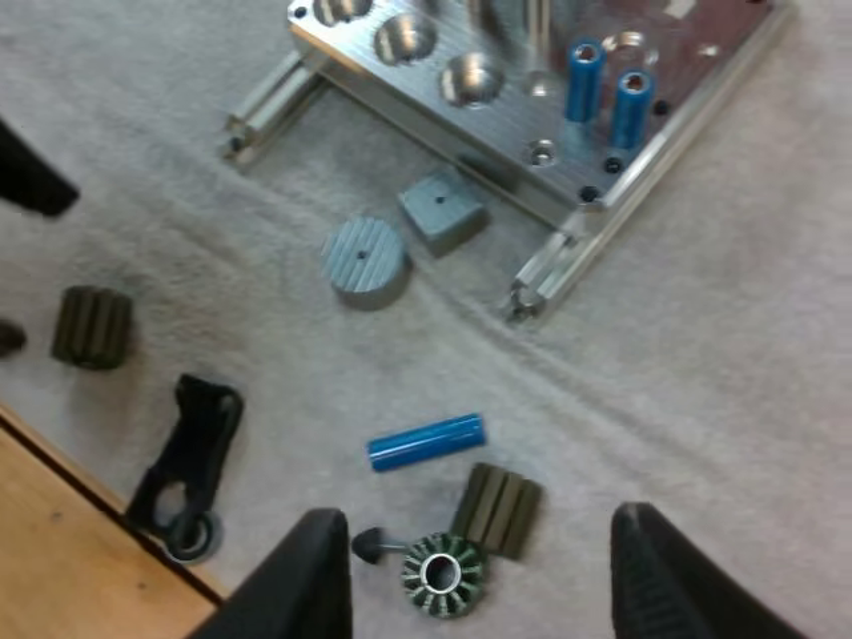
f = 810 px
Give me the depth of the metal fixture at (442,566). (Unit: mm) 410 millimeters
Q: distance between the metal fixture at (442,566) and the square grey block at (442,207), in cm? 20.9 centimeters
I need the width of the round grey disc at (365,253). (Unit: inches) 1.9 inches
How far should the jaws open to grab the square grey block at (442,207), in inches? 1.6 inches
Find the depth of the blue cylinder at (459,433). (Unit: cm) 45.3 centimeters
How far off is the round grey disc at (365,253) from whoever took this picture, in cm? 48.4 centimeters
